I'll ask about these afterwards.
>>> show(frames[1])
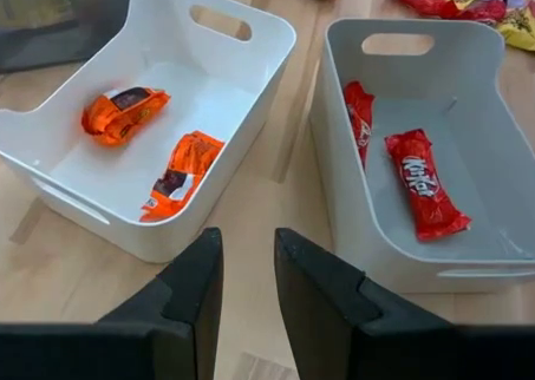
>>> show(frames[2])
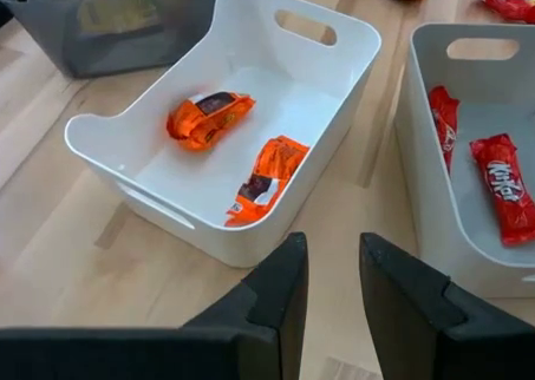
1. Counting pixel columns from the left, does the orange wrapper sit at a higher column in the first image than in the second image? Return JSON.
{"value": "no"}
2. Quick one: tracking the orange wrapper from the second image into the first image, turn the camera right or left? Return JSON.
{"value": "left"}
